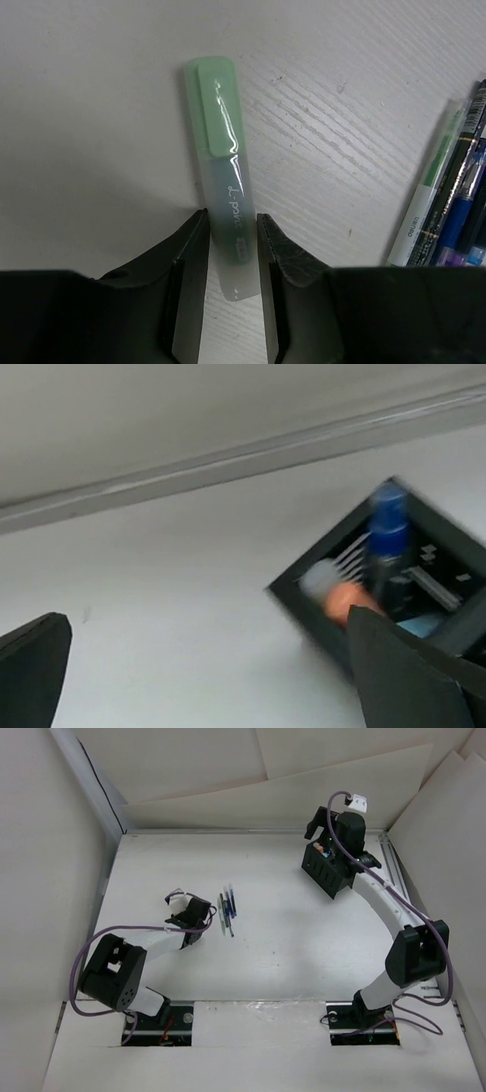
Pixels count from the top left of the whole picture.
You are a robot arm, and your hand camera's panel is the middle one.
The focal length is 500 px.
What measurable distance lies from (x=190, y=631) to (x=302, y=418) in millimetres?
242

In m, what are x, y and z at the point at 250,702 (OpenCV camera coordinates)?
(0.006, 0.129, 0.404)

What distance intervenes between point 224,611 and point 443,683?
363 millimetres

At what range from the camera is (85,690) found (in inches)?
17.69

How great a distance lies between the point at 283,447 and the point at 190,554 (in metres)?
0.147

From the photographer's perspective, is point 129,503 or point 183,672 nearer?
point 183,672

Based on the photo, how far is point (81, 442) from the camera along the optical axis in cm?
50.2

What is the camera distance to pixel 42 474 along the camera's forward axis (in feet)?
1.801

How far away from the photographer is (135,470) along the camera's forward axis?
1.836 ft

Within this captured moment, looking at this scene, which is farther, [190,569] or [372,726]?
[190,569]

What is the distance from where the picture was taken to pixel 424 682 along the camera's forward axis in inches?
3.70

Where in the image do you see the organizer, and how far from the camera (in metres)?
(472,617), 0.260 metres

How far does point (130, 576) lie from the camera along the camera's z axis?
489mm

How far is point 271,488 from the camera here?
48.6cm

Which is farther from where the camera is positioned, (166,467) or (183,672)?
(166,467)

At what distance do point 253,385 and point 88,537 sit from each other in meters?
0.235

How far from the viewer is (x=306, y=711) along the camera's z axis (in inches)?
15.30

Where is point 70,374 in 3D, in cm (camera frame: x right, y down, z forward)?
(-14.6, -14.5, 41.3)

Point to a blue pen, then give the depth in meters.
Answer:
[387,524], 0.287 meters
